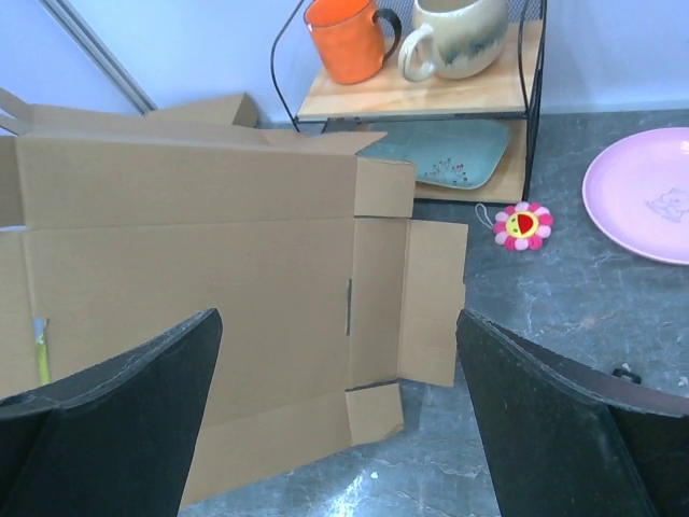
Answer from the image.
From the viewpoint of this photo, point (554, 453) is 0.082 metres away.
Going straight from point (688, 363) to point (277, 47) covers 0.722 metres.
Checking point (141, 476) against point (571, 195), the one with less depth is point (141, 476).
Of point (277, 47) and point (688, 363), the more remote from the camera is point (277, 47).
